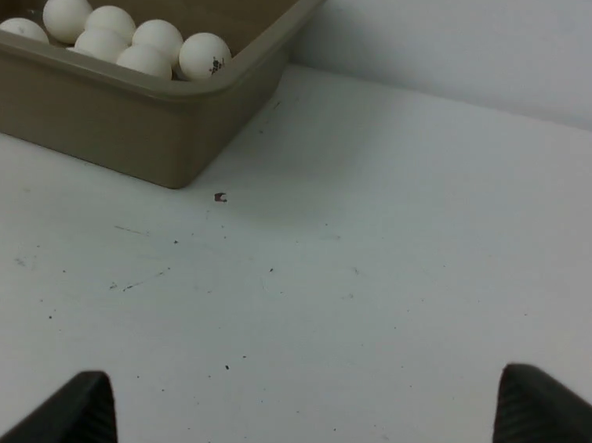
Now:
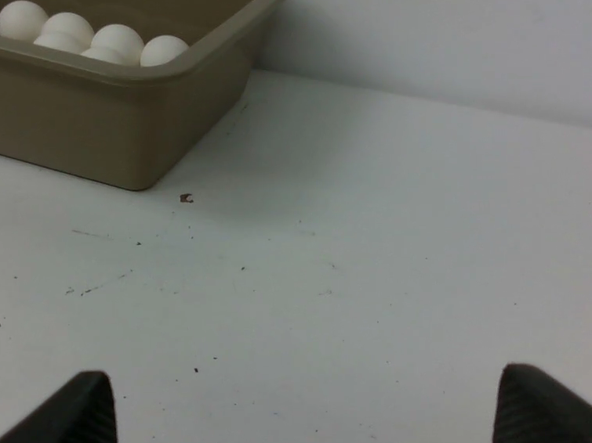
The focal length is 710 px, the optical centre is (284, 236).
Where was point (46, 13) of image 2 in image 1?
[90, 6]
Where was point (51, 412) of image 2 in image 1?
on the gripper
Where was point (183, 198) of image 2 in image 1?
[217, 197]
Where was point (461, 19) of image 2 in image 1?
[492, 25]
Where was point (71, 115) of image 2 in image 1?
[116, 118]
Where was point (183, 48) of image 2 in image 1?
[221, 48]
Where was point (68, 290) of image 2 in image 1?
[110, 286]
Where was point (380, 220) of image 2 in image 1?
[402, 226]
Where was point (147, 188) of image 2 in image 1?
[184, 186]
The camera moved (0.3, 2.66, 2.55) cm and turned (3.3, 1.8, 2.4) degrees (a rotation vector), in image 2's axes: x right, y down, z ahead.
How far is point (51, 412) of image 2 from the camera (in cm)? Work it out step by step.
Same point in image 1: it moves with the camera, so can't triangulate
Depth ~ 9.9 cm
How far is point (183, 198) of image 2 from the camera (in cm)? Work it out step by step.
Same point in image 1: (217, 197)
Lens distortion: small
With the camera's turn undone = (217, 197) rotated by (-3.3, -1.8, -2.4) degrees = (194, 241)
Shift in y = 241 - 198 = 43 px
Pixels from centre = 241 - 236 = 5 px
Depth = (focal length * move down - pixels from centre * move ahead) / shift = (710 * 2.66 - 5 * 2.55) / 43 = (1888.6 - 12.75) / 43 = 1875.85 / 43 = 43.6 cm
